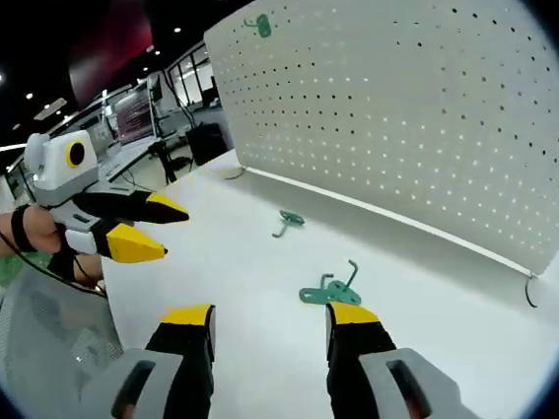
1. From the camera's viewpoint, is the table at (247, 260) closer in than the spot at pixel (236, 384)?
no
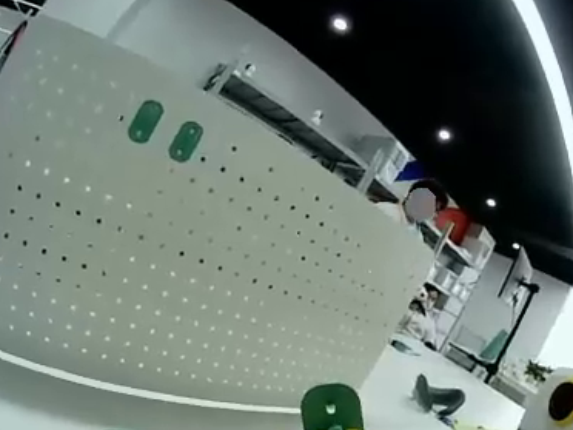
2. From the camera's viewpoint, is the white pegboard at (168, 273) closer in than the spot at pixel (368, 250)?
yes
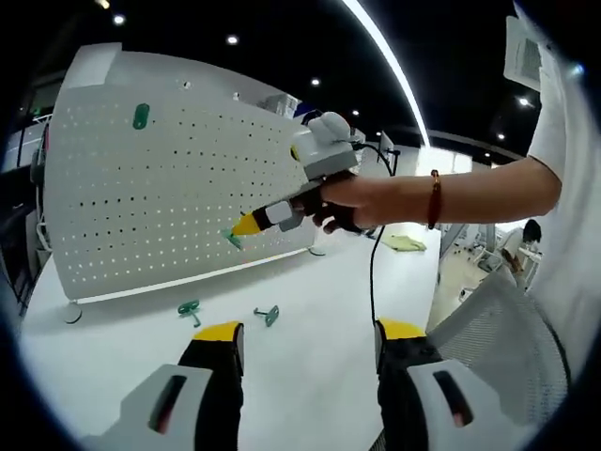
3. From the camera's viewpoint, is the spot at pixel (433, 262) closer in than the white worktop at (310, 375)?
no
